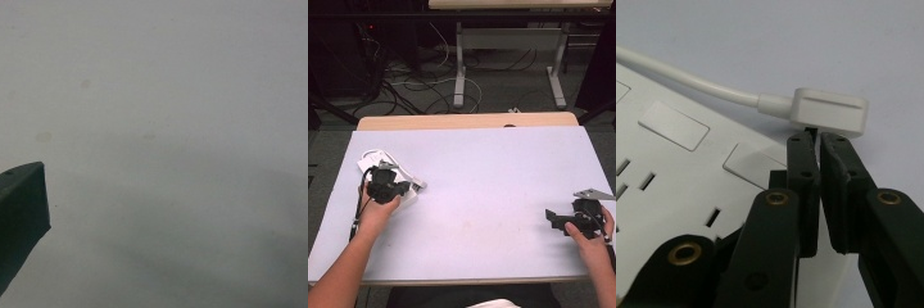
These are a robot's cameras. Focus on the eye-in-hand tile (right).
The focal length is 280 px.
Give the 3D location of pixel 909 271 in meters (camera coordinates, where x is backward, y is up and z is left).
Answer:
(-0.049, -0.022, -0.026)

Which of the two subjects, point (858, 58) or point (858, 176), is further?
point (858, 58)

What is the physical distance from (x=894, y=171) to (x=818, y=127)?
5.6 cm

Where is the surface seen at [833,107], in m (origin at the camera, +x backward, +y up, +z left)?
(-0.126, 0.022, -0.029)

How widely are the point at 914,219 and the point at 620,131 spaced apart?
12.3 centimetres

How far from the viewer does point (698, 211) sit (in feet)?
0.376

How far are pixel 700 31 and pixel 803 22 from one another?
0.235 ft

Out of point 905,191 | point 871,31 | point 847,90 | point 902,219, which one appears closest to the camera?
point 902,219

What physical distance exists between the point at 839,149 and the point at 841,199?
20 millimetres

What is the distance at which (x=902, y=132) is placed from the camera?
0.160m

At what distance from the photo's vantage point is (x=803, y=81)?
0.174m

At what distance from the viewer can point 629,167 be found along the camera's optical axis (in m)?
0.122

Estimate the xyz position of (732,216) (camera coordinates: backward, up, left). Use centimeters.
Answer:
(-11.4, -2.5, 1.5)

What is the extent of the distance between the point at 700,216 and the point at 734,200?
0.015m

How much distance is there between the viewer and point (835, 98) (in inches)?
4.95

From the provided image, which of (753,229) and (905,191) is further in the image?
(905,191)

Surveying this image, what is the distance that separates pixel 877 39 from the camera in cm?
19.2

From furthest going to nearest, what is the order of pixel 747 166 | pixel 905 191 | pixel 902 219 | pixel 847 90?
pixel 847 90 → pixel 905 191 → pixel 747 166 → pixel 902 219

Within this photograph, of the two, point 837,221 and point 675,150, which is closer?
point 837,221

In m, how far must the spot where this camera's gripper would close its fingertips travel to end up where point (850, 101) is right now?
0.034

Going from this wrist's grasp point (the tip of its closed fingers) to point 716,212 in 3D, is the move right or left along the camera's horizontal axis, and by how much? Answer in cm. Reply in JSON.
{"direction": "left", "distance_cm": 4.2}

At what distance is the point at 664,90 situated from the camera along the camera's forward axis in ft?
0.456

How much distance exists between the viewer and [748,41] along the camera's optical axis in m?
0.187

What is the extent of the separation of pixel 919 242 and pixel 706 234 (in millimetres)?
80

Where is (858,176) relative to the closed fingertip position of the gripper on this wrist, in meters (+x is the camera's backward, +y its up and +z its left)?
(0.034, -0.004, -0.004)

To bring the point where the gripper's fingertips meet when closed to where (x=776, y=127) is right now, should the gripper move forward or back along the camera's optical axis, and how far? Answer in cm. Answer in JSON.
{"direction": "forward", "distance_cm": 5.0}

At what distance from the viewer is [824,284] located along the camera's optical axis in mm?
103
